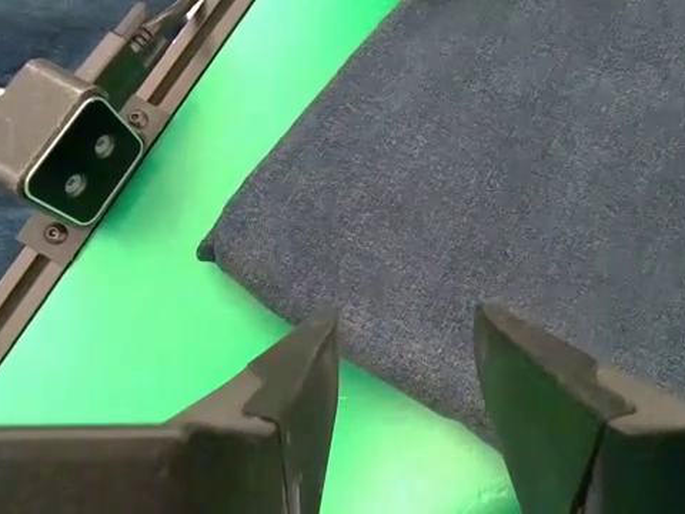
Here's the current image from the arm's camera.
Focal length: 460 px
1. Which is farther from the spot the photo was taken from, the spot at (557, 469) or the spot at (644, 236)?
Farther: the spot at (644, 236)
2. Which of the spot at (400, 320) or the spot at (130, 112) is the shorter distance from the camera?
Going with the spot at (400, 320).
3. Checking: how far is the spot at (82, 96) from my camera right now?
Maybe 16.2 centimeters.
